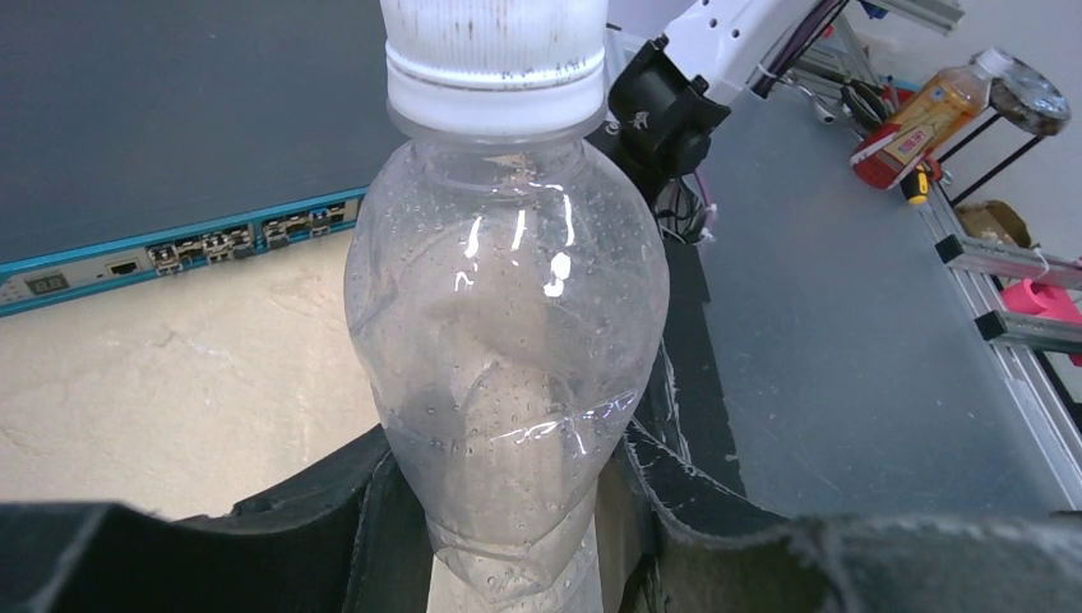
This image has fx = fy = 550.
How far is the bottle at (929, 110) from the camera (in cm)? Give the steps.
Physical size ≈ 6.6 cm
Edges: (915, 94), (952, 135)
Apparent size = √((952 − 915)² + (135 − 94)²) = 55 px
Depth = focal length × physical size ÷ apparent size = 550 × 6.6 ÷ 55 = 66.0 cm
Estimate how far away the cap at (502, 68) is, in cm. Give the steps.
Physical size ≈ 2.9 cm
Edges: (388, 68), (602, 68)
Apparent size = 602 − 388 = 214 px
Depth = focal length × physical size ÷ apparent size = 550 × 2.9 ÷ 214 = 7.5 cm
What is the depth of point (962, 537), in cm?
3.3
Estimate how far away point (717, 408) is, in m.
0.453
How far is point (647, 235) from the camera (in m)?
0.097
